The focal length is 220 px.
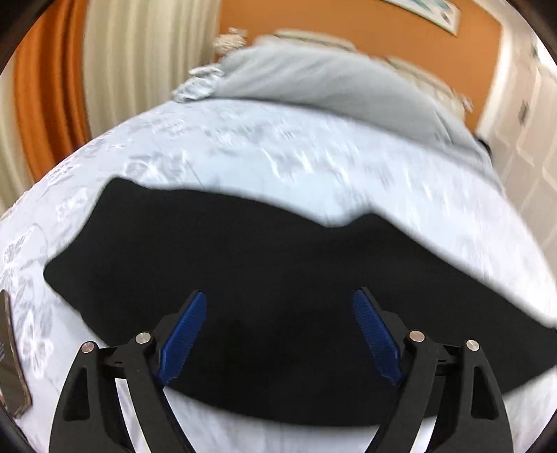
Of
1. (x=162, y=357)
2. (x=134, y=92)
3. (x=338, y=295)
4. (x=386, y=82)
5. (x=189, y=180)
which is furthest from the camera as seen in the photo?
(x=134, y=92)

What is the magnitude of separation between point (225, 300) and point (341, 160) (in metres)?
0.372

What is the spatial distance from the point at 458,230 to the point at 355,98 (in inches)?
23.98

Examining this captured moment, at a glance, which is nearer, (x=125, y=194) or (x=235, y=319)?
(x=235, y=319)

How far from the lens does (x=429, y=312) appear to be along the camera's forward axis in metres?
0.175

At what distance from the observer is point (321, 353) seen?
144 millimetres

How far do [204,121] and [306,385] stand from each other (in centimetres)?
58.0

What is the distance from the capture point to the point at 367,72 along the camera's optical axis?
622 mm

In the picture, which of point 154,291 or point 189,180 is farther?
point 189,180

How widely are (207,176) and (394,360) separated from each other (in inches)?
12.45

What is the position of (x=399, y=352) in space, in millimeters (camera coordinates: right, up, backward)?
(45, -46, -61)

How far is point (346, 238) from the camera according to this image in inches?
8.90

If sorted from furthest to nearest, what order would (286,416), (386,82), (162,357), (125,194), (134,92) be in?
(134,92) → (386,82) → (125,194) → (286,416) → (162,357)

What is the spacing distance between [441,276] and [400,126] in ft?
2.460

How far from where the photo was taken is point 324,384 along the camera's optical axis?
0.127 metres

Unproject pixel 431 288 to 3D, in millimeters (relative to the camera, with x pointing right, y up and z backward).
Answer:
(174, -69, -196)

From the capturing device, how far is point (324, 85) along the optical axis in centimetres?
66.8

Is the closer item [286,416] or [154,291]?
[286,416]

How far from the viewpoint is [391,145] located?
0.616 metres

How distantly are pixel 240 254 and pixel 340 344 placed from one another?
117 millimetres

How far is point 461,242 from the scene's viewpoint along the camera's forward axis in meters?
0.298

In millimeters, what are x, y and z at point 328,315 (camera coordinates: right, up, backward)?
(41, -73, -166)

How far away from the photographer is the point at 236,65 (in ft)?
2.246
